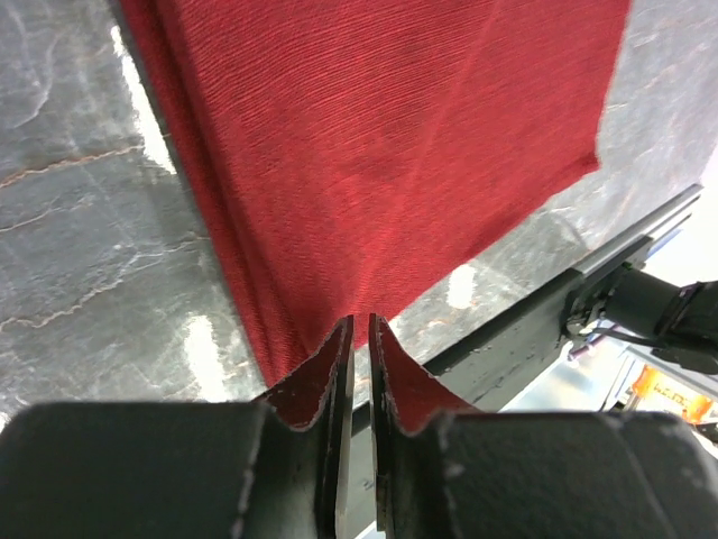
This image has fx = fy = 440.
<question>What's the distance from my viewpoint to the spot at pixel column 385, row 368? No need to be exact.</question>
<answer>4 in</answer>
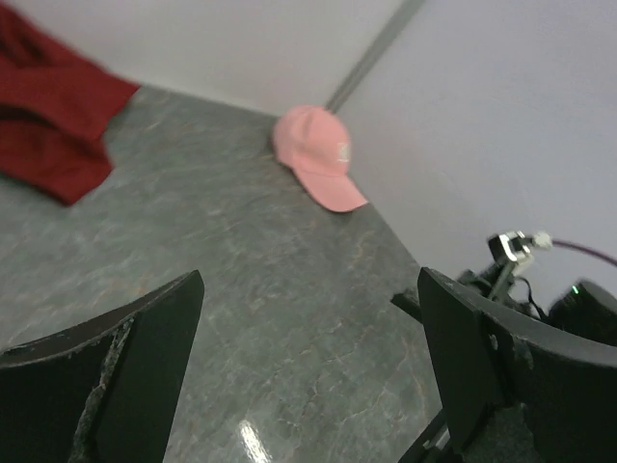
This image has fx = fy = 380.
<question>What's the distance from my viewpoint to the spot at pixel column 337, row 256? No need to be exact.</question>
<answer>26 in</answer>
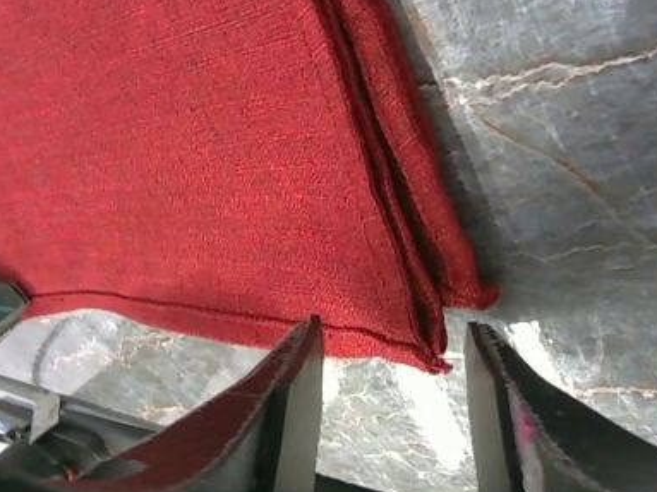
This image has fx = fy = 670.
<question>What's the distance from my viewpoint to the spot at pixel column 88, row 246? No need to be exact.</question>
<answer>10 in</answer>
